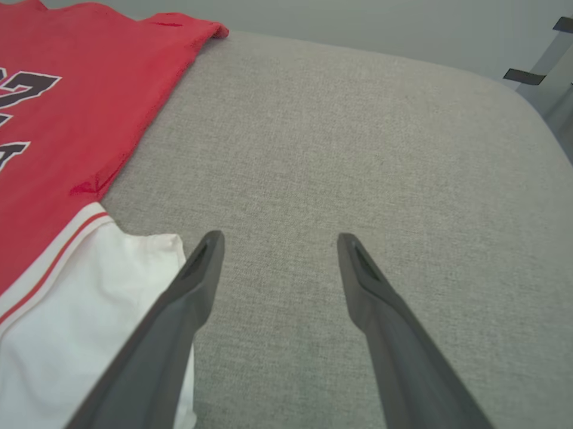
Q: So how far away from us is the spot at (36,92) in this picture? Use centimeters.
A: 23.4 centimeters.
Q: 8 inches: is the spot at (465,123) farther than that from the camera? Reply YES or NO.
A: YES.
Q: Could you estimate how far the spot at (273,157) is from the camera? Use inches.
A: 8.8 inches.
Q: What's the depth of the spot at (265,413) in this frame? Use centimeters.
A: 13.7 centimeters.
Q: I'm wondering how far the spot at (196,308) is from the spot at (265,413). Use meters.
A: 0.092 meters.
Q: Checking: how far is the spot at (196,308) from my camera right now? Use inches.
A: 3.1 inches.
